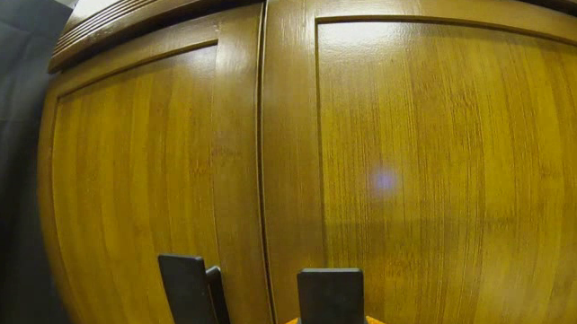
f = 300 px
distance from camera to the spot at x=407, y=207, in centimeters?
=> 13
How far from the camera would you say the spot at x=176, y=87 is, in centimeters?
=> 18
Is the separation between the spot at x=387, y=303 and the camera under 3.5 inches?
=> no
